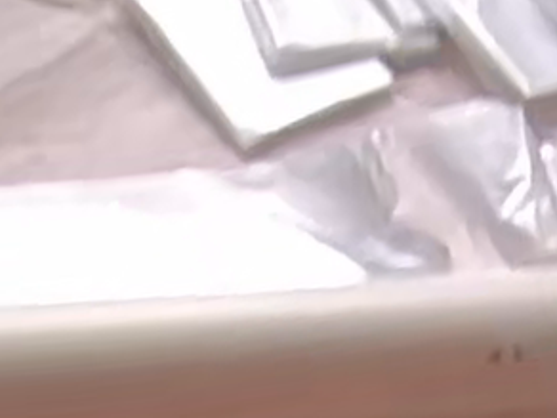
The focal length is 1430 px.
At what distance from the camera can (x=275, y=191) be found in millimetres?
462

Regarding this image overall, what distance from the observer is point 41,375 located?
0.40 metres

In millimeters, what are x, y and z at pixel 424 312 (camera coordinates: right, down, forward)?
(39, 28, 398)

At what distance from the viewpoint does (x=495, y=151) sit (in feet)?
1.49

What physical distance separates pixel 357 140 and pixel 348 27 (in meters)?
0.06

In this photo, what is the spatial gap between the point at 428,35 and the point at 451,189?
9.1 centimetres

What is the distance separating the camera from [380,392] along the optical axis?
1.312 ft

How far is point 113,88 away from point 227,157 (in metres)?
0.05

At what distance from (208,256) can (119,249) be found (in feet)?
0.09

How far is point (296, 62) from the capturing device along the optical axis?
50.5 cm

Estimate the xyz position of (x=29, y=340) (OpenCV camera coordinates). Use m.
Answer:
(-0.070, 0.037, 0.396)

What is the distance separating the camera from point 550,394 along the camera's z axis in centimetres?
40.3

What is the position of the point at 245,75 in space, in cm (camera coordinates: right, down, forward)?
(-1.2, -4.7, 50.3)

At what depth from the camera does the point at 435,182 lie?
455mm

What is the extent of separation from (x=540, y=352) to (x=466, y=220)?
0.202 feet

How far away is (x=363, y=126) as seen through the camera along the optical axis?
0.47 meters

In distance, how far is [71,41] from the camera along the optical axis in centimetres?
50.3

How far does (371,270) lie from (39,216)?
0.10 metres
